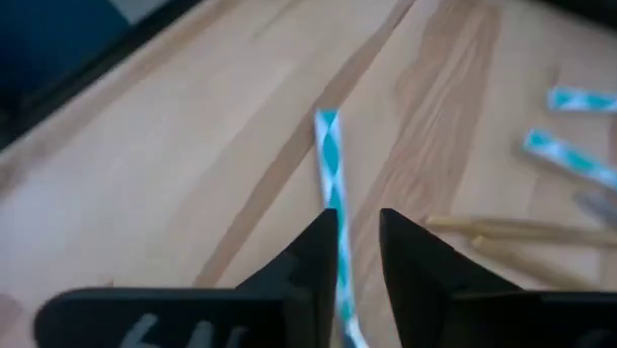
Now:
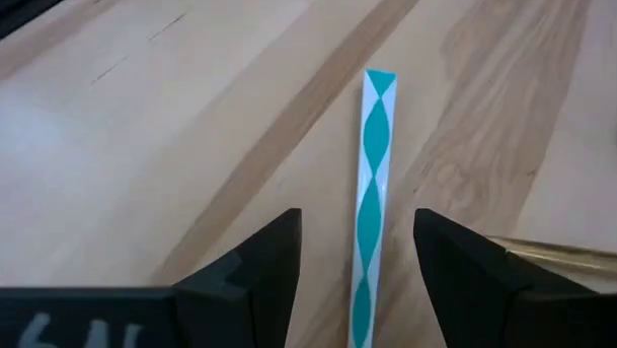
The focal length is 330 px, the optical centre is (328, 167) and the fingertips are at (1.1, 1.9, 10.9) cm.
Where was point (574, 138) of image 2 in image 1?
[486, 147]
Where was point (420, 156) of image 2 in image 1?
[384, 169]
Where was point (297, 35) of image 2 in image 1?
[285, 93]
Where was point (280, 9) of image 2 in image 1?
[269, 75]
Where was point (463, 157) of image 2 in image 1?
[413, 166]
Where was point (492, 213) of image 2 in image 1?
[436, 200]
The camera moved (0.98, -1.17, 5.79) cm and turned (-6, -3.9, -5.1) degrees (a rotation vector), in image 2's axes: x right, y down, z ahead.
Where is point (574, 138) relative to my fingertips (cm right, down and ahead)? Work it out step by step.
In image 1: (486, 147)
Lens distortion: small
Corrected for the turn = (486, 147) rotated by (6, 3.9, 5.1) degrees = (519, 127)
Shift in x = 519 - 574 = -55 px
Pixels from centre = 519 - 328 = 191 px
Depth = (focal length * move right - pixels from centre * move ahead) / shift = (330 * 0.98 - 191 * 5.79) / (-55) = (323.4 - 1105.89) / (-55) = -782.49 / (-55) = 14.2 cm
Right of the camera = (x - centre x) * depth / focal length = (574 - 328) * 14.2 / 330 = 10.6 cm
Down from the camera = (y - centre y) * depth / focal length = (138 - 167) * 14.2 / 330 = -1.2 cm
Offset = (right, down, depth) - fingertips = (10.6, -1.2, 14.2) - (1.1, 1.9, 10.9) = (9.5, -3.1, 3.3) cm
Is that point where the fingertips would close? no
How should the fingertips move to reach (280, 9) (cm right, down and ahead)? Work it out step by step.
In image 1: (269, 75)
Lens distortion: small
Corrected for the turn = (269, 75) rotated by (6, 3.9, 5.1) degrees = (300, 33)
Shift in y = 33 - 9 = 24 px
Pixels from centre = 33 - 167 = -134 px
Depth = (focal length * move down - pixels from centre * move ahead) / shift = (330 * (-1.17) - (-134) * 5.79) / 24 = (-386.1 - (-775.86)) / 24 = 389.76 / 24 = 16.2 cm
Right of the camera = (x - centre x) * depth / focal length = (280 - 328) * 16.2 / 330 = -2.4 cm
Down from the camera = (y - centre y) * depth / focal length = (9 - 167) * 16.2 / 330 = -7.8 cm
Offset = (right, down, depth) - fingertips = (-2.4, -7.8, 16.2) - (1.1, 1.9, 10.9) = (-3.5, -9.7, 5.3) cm
Is that point where the fingertips would close? no
